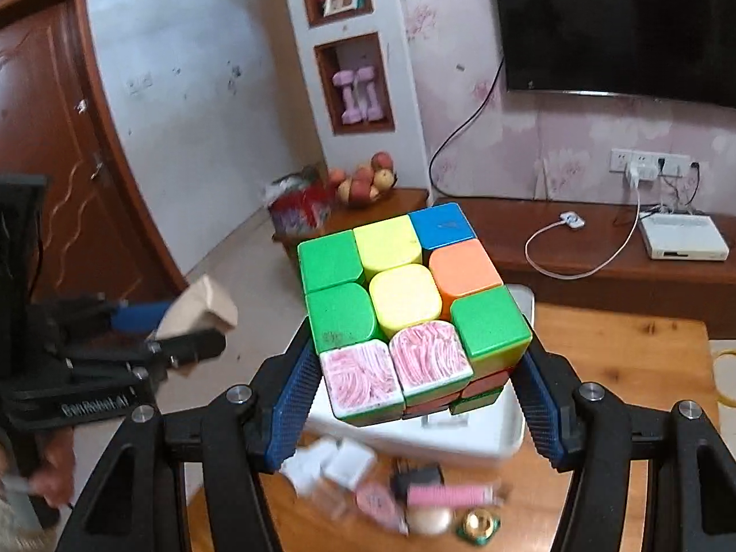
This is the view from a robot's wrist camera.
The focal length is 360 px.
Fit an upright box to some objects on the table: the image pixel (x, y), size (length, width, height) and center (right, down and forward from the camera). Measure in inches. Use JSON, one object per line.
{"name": "pink tube", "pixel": [451, 496], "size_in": [3.6, 0.8, 1.9], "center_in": [3.3, 9.7, 12.8]}

